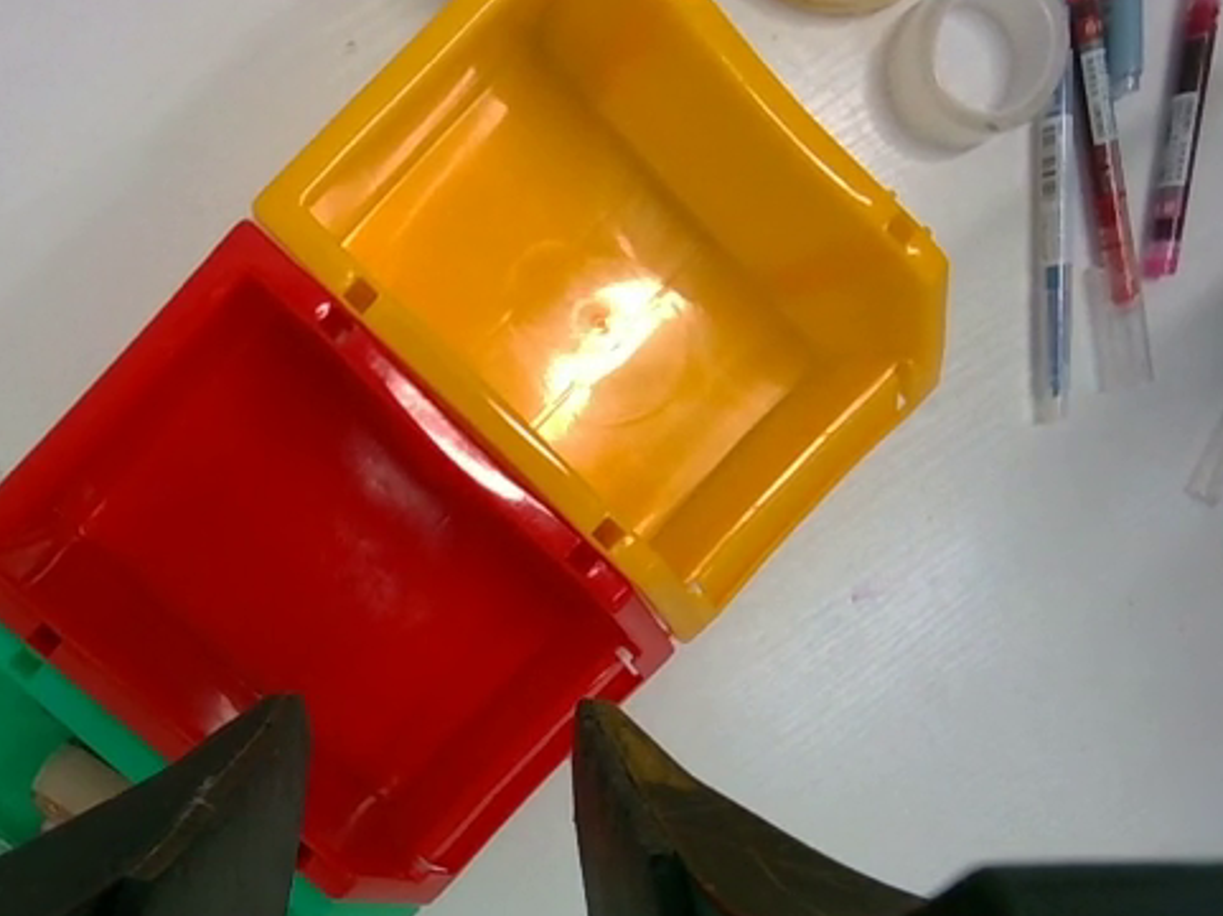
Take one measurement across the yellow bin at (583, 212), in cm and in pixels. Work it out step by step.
Physical size ≈ 17.5 cm
Edge pixels: (417, 39), (849, 466)
Apparent size = √((849 − 417)² + (466 − 39)²) = 607 px
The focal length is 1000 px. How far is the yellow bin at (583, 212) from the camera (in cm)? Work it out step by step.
Depth = focal length × physical size ÷ apparent size = 1000 × 17.5 ÷ 607 = 28.8 cm
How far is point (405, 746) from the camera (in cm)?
34.7
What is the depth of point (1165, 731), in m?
0.377
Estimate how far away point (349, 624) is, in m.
0.337
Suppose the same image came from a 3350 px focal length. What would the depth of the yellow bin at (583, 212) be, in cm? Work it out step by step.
Depth = focal length × physical size ÷ apparent size = 3350 × 17.5 ÷ 607 = 96.6 cm
